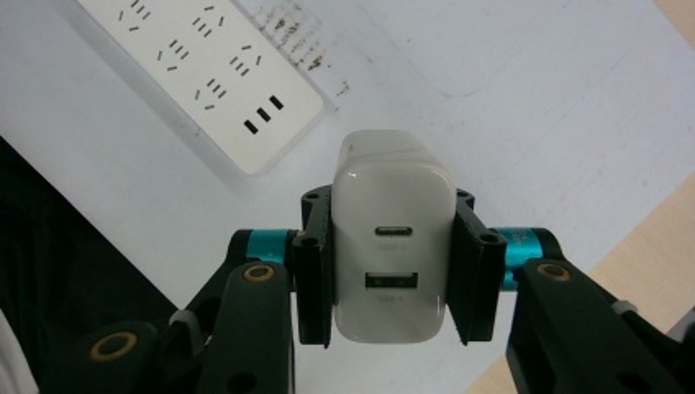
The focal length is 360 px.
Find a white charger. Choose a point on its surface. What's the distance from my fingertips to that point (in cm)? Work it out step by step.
Where the fingertips would meet: pixel (375, 217), depth: about 11.2 cm
White charger: pixel (394, 189), depth: about 8.9 cm
Forward = object depth - fingertip depth = 8.9 - 11.2 = -2.3 cm
Right of the fingertips: about 0.3 cm
Down from the fingertips: about -0.8 cm
Straight-line distance = sqrt(forward^2 + right^2 + down^2) = sqrt((-2.3)^2 + 0.3^2 + (-0.8)^2) = 2.5 cm
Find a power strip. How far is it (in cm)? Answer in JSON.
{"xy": [192, 40], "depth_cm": 27.8}
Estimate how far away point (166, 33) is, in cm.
27.7
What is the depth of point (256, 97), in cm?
28.3
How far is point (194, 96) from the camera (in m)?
0.281
